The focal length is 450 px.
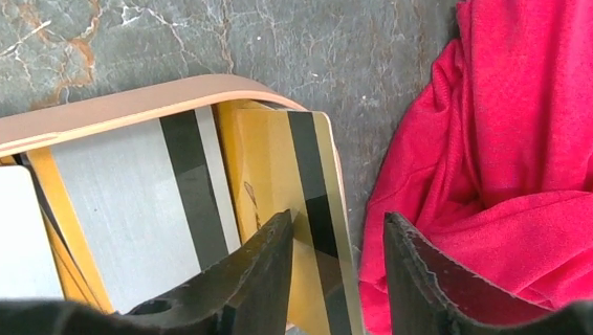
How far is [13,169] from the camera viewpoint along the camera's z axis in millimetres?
153

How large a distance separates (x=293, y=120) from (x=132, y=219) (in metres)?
0.078

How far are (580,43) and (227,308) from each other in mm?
172

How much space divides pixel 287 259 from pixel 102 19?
4.18 inches

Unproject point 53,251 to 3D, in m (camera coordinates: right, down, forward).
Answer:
(-0.085, 0.030, 0.169)

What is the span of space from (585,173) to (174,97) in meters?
0.161

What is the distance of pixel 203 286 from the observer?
0.286ft

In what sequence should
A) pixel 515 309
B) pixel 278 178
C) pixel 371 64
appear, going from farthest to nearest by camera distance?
pixel 371 64, pixel 278 178, pixel 515 309

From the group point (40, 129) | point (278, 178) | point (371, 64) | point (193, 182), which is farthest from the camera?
point (371, 64)

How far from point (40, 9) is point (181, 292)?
0.121 m

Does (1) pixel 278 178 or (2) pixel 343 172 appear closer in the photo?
(1) pixel 278 178

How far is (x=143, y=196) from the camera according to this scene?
0.571 ft

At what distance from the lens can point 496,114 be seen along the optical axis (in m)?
0.188

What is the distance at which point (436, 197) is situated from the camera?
214 mm

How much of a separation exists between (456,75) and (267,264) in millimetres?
151

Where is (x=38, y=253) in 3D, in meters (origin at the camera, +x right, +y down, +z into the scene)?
(-0.089, 0.030, 0.166)

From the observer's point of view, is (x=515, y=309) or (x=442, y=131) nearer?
(x=515, y=309)

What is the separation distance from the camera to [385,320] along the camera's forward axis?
0.243 m

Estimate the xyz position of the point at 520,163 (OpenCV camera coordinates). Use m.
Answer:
(0.098, -0.002, 0.189)

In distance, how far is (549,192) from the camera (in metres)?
0.167

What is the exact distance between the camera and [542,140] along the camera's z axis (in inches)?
7.13

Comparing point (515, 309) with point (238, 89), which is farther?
point (238, 89)

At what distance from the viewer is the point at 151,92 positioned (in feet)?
0.503
